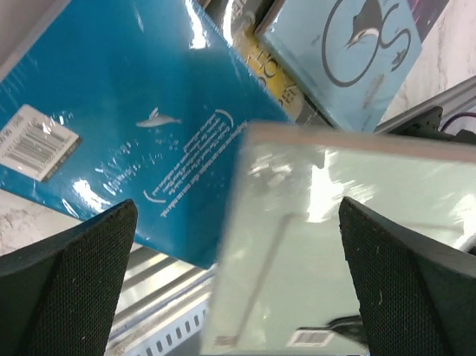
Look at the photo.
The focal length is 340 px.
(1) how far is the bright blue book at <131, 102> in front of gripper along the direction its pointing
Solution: 0.072 metres
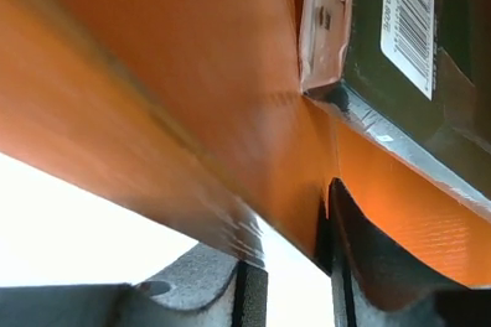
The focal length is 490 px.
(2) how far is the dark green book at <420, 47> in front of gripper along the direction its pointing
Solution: 0.041 metres
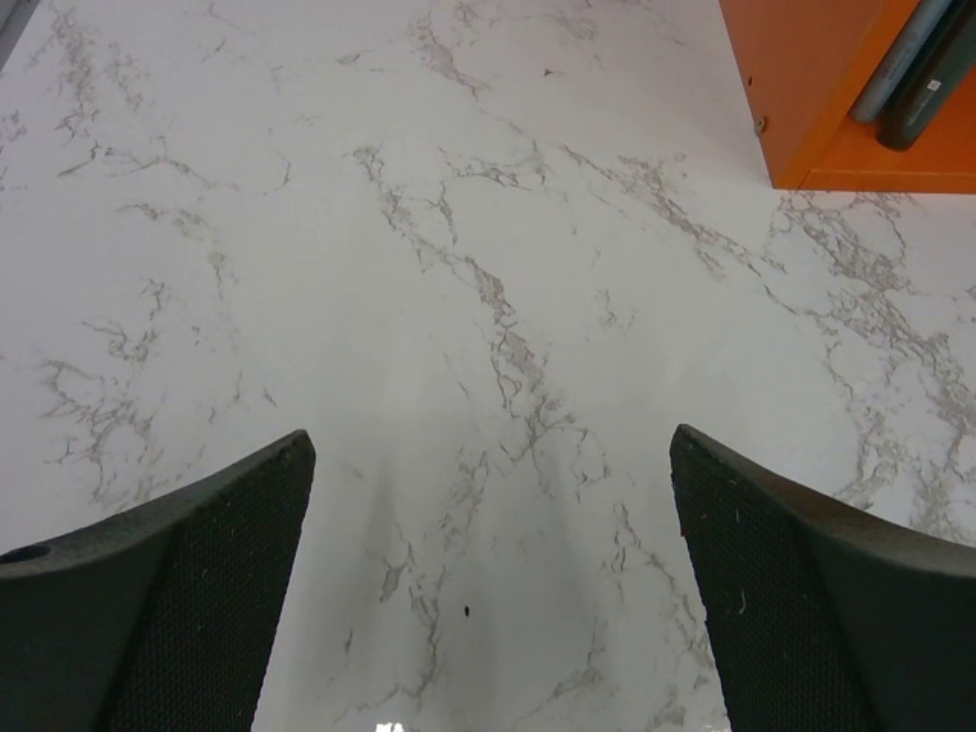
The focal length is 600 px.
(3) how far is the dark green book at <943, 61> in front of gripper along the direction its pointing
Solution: 0.170 metres
